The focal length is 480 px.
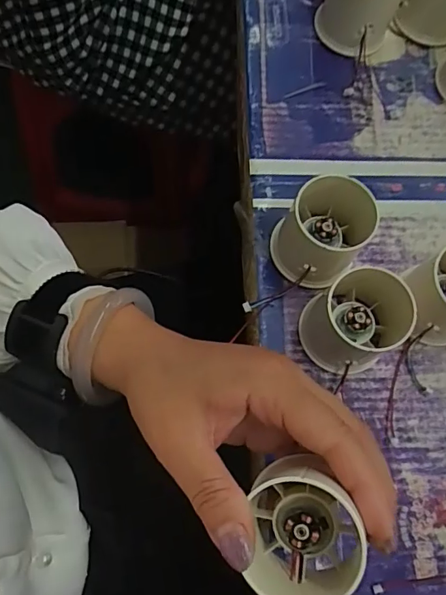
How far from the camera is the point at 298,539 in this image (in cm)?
19.5

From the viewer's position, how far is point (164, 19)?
0.58 metres

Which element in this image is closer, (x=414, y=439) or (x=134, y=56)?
(x=414, y=439)

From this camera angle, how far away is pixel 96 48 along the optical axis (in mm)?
578

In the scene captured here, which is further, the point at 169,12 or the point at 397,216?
the point at 169,12

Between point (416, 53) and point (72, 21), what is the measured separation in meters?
0.37

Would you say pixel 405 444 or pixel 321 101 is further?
pixel 321 101

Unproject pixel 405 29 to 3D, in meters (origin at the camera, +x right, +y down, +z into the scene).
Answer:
(0.140, -0.205, 0.414)

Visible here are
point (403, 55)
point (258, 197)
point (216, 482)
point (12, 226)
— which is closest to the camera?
point (216, 482)

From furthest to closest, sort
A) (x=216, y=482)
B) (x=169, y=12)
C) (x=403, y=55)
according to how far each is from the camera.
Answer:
1. (x=169, y=12)
2. (x=403, y=55)
3. (x=216, y=482)

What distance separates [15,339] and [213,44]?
471mm

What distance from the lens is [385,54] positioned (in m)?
0.41

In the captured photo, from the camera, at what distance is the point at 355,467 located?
18.9 cm

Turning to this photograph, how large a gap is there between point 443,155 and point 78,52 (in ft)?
1.36

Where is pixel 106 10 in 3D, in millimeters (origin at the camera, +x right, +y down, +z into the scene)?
(-131, -312, 565)

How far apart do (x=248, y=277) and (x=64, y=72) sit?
413 millimetres

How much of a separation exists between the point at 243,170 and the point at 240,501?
249 millimetres

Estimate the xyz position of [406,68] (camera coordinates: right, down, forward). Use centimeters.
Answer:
(13.8, -17.1, 40.3)

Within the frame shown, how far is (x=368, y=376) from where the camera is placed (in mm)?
316

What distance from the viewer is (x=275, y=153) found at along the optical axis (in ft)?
1.20

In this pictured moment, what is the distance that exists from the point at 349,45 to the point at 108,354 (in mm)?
301

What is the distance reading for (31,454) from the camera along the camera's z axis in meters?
0.28

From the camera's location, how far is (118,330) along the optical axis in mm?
252
